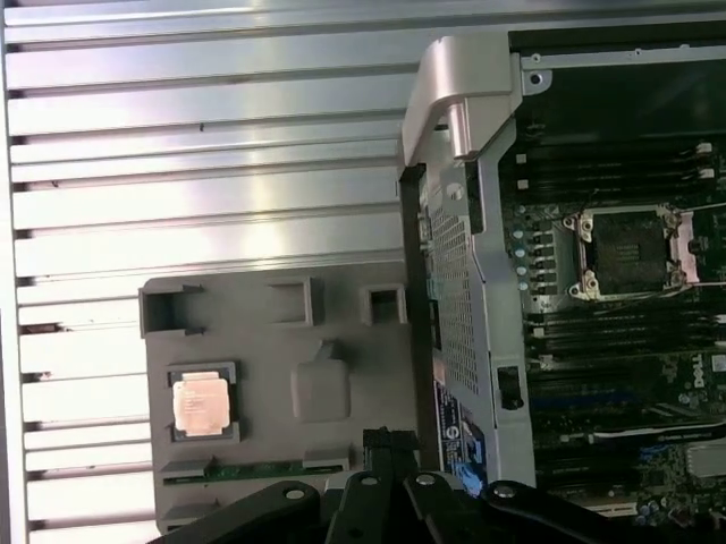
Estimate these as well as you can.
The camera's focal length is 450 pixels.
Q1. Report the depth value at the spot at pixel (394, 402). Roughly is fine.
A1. 0.36 m

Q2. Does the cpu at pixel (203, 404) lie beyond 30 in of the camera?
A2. No

